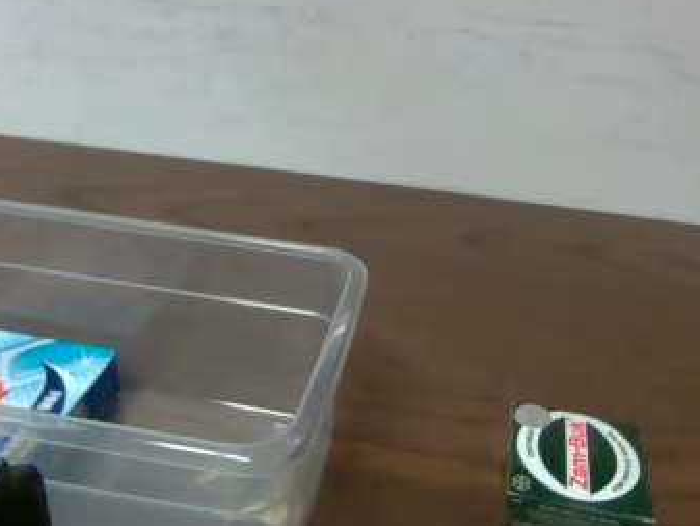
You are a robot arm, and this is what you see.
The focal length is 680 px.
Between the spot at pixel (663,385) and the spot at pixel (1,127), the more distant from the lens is the spot at pixel (1,127).
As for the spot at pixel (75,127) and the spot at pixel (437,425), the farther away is the spot at pixel (75,127).
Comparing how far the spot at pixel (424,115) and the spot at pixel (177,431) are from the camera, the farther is the spot at pixel (424,115).
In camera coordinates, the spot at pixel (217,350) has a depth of 34.1 cm.
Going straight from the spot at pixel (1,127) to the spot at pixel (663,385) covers 62.2 cm.
